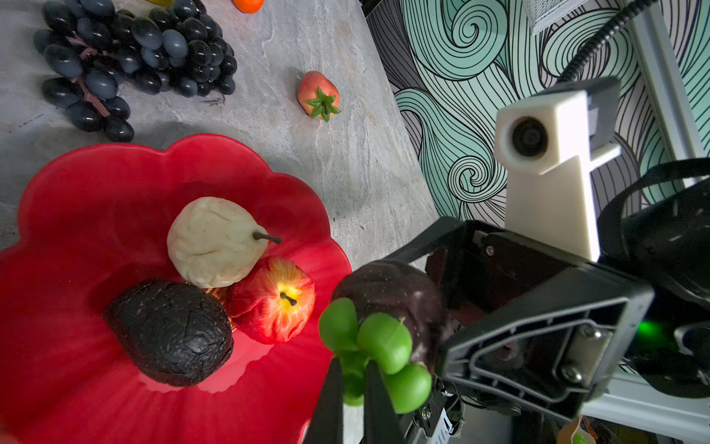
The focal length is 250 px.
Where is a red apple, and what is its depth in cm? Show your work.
Location: (270, 301)
Endpoints: (249, 275), (299, 332)
Apparent size = sqrt((299 - 249)^2 + (332 - 275)^2) = 76 px
True size: about 6.1 cm
Distance = focal length * true size / apparent size = 250 * 6.1 / 76 = 20.1 cm
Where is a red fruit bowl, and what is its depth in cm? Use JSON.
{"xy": [102, 204], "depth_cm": 16.6}
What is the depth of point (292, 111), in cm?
35.2
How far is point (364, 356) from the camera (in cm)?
10.1
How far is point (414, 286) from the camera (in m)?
0.114
